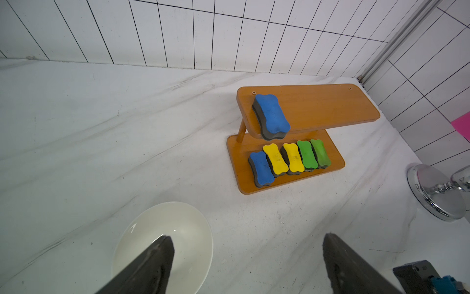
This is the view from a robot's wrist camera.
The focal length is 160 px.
- Would the hand remain short of the white bowl at pixel <182, 229> following a 25 cm forward move along its axis?
(1) No
(2) Yes
- 1
- In this wrist-cam shot, is the white bowl at pixel <182, 229> on the left or the right side of the fingers?
(1) right
(2) left
- 2
